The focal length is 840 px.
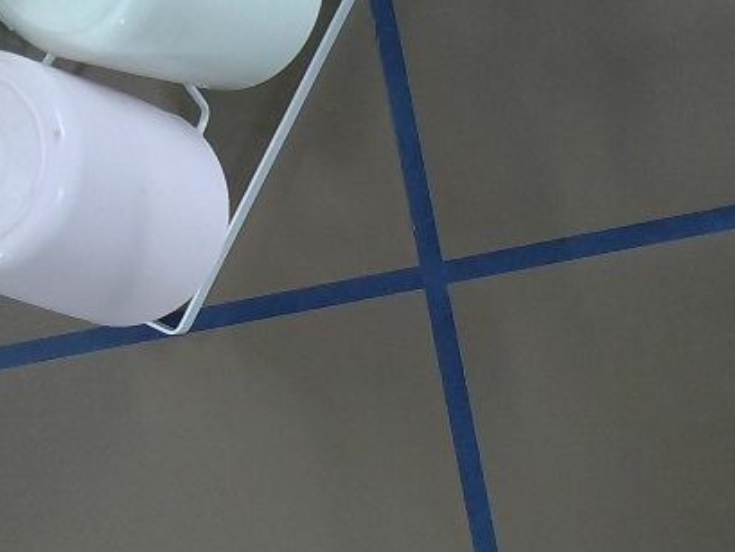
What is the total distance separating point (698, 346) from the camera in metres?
0.35

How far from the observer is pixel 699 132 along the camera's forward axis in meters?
0.36

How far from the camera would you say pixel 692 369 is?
352mm

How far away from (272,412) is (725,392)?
0.19 meters

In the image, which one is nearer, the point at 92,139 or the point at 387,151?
the point at 92,139

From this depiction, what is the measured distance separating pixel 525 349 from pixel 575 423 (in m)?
0.04

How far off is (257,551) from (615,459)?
6.25 inches

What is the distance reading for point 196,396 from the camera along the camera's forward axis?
365 mm

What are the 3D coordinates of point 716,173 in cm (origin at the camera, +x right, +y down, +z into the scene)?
(14.8, -4.3, 35.7)

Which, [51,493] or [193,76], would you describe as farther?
[51,493]

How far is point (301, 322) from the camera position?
14.35 inches

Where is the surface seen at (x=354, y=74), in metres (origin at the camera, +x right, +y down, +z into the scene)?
(-0.006, -0.088, 0.370)

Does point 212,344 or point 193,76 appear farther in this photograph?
point 212,344

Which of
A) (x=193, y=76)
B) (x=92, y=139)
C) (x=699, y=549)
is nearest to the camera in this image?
(x=92, y=139)

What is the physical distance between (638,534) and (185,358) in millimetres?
209

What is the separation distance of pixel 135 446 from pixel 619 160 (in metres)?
0.24

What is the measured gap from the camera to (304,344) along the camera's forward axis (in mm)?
364

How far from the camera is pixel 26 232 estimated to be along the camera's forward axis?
0.680 feet

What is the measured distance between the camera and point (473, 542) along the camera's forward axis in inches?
13.92

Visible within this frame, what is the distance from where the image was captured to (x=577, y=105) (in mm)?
363

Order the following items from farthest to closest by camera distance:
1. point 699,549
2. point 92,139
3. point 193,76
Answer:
1. point 699,549
2. point 193,76
3. point 92,139

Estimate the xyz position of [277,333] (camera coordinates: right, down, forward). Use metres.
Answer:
(-0.039, 0.025, 0.365)

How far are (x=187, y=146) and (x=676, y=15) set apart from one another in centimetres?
22.3
